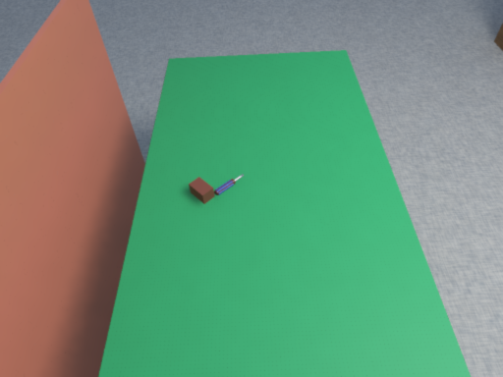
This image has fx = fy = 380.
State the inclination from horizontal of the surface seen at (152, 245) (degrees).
0
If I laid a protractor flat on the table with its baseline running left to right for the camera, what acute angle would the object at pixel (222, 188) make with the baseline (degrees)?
42
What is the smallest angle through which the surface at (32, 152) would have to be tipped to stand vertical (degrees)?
0
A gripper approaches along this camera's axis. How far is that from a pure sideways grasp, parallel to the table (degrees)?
49
